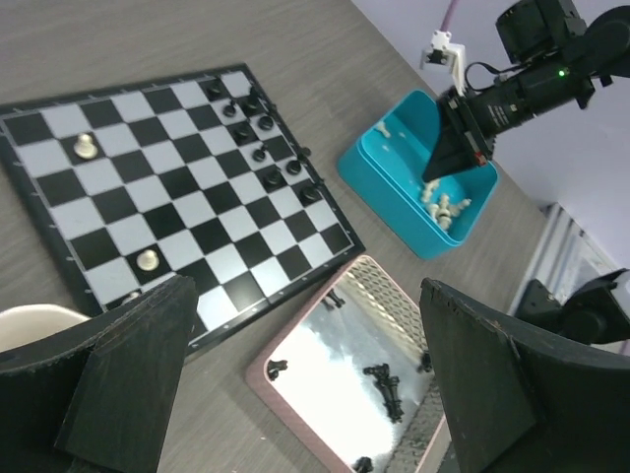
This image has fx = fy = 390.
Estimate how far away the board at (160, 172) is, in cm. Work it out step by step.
Physical span ≈ 27.4 cm
Edge pixels: (112, 88), (246, 322)
Span in the image = √((246 − 112)² + (322 − 88)²) = 270 px
Depth = focal length × physical span ÷ span in the image = 390 × 27.4 ÷ 270 = 39.6 cm
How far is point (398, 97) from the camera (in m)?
0.629
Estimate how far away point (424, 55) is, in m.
0.459
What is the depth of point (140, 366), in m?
0.100
